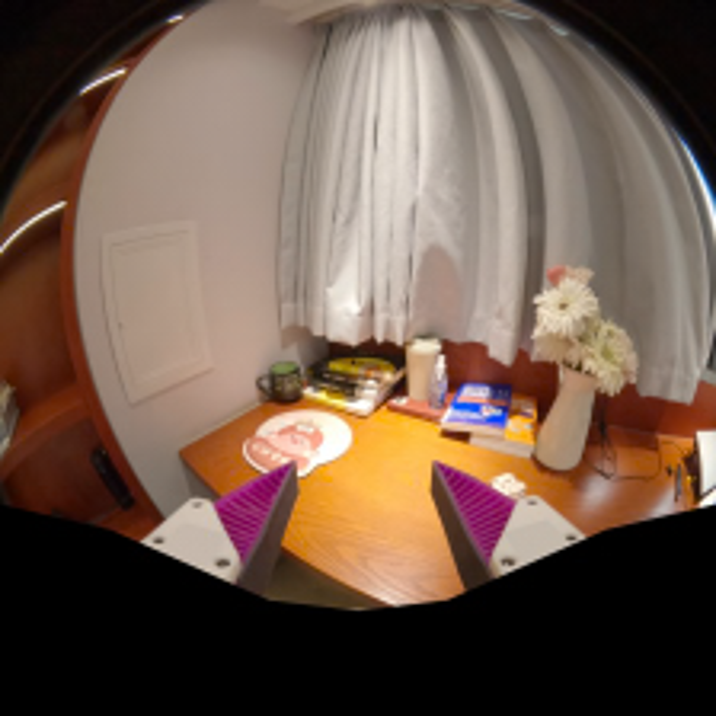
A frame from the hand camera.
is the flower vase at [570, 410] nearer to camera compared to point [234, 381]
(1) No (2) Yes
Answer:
(2) Yes
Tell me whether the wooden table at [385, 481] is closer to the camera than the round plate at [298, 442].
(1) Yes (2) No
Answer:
(1) Yes
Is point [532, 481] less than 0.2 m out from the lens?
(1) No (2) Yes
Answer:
(1) No
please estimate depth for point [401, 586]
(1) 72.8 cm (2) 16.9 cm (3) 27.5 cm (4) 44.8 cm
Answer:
(3) 27.5 cm
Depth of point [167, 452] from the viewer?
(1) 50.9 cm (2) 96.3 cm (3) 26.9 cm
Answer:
(1) 50.9 cm
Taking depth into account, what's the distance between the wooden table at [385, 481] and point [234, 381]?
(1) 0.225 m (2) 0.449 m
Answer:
(2) 0.449 m
